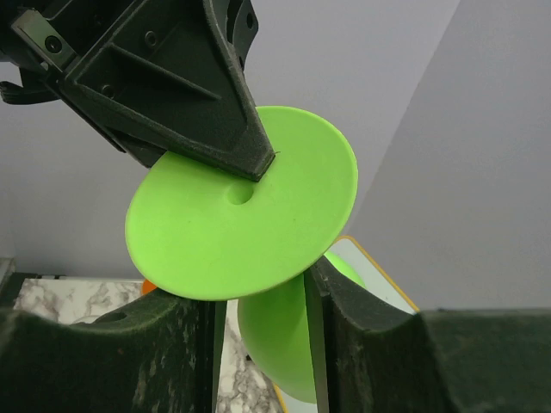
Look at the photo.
Prompt: Could you figure out which of point (213,376) and point (473,70) is farther away? Answer in a sentence.
Response: That's point (473,70).

Prompt: Give me the direct distance from point (485,164) to point (75,138). Measure in metres. Round it. Tell me briefly.
Response: ~0.71 metres

Prompt: Point (473,70) to point (174,232), how far, in metres? Round it. Tell me briefly.
Response: 0.71 metres

